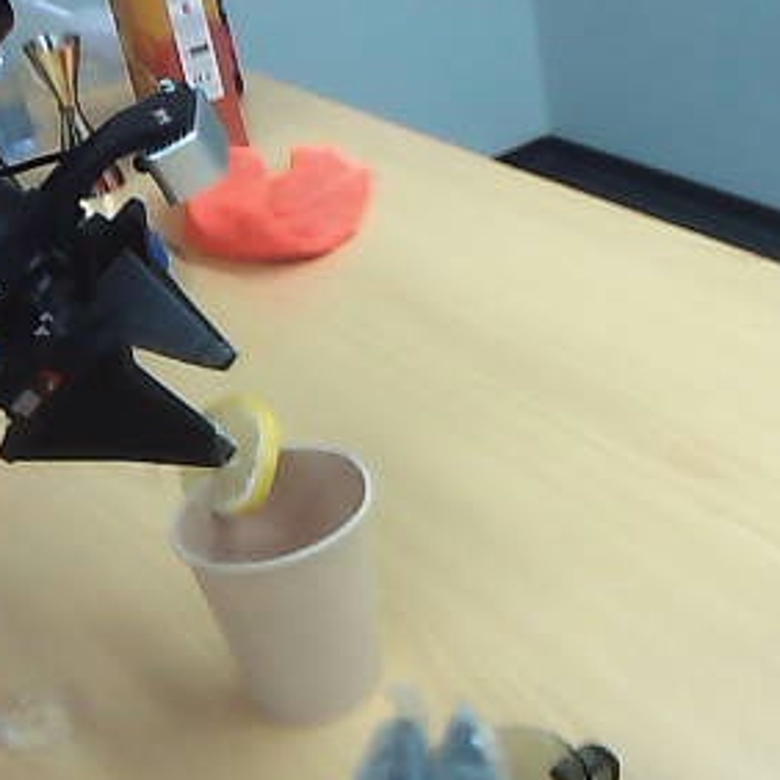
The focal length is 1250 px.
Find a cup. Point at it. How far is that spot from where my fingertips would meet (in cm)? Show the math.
Where the fingertips would meet: pixel (437, 742), depth ≈ 9.6 cm
Cup: pixel (283, 573), depth ≈ 45.7 cm
Ahead = object depth - fingertip depth = 45.7 - 9.6 = 36.1 cm
Right of the fingertips ≈ -9.0 cm
Down from the fingertips ≈ 7.9 cm
Total distance = √(ahead² + right² + down²) = √(36.1² + (-9.0)² + 7.9²) = 38.0 cm
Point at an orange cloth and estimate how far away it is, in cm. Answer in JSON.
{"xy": [297, 214], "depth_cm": 89.4}
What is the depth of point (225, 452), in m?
0.491
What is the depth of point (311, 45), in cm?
242.5
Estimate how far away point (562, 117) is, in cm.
290.5
